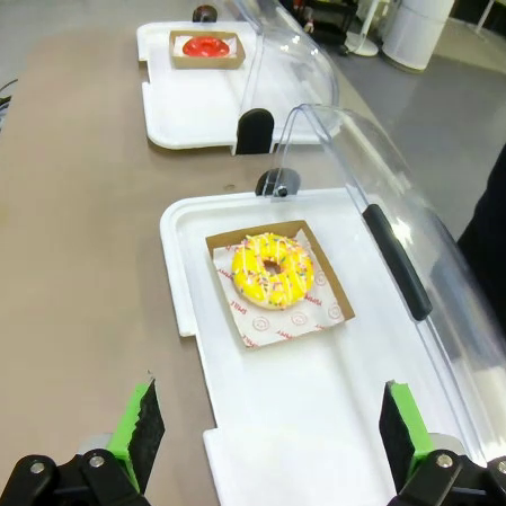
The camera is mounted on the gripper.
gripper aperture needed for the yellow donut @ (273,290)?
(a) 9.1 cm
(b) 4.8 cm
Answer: (a)
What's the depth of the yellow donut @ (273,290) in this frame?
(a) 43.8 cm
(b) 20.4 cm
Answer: (a)
